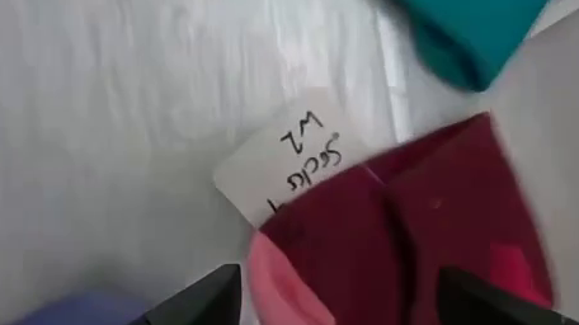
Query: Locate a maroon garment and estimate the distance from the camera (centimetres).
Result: (422, 250), 14 centimeters
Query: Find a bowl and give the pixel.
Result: not in view
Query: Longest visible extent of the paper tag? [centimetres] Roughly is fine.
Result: 5 centimeters
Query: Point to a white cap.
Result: no white cap in view
